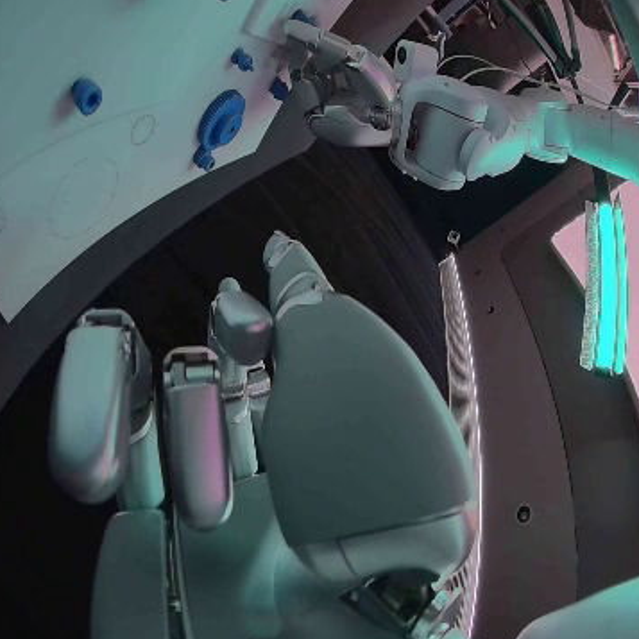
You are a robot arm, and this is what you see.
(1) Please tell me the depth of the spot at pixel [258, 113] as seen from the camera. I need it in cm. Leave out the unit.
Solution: 28.7
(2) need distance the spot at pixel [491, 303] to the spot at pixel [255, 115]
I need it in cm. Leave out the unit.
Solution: 220.3
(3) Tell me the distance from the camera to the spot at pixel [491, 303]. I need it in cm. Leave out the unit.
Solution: 181.6
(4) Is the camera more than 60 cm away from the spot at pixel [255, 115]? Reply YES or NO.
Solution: NO.
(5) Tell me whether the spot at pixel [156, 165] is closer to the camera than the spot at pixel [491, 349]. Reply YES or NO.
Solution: YES.
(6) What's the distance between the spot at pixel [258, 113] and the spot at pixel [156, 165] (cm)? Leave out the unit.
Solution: 17.0
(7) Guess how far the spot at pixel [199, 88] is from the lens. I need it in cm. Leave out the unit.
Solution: 15.7
